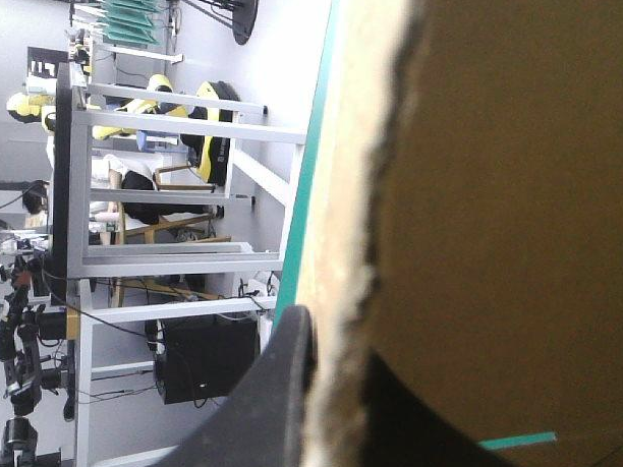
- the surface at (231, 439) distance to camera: 6.8 centimetres
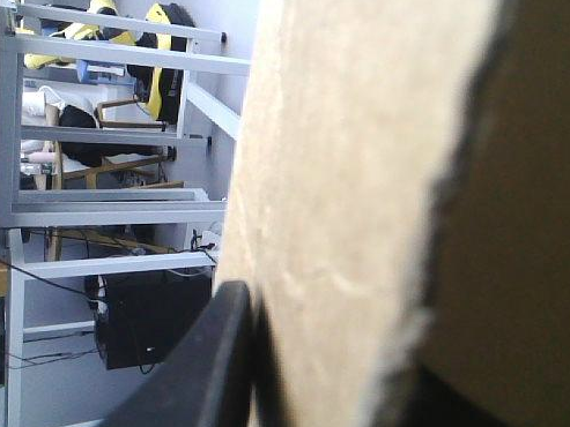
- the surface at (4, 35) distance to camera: 166.1 centimetres
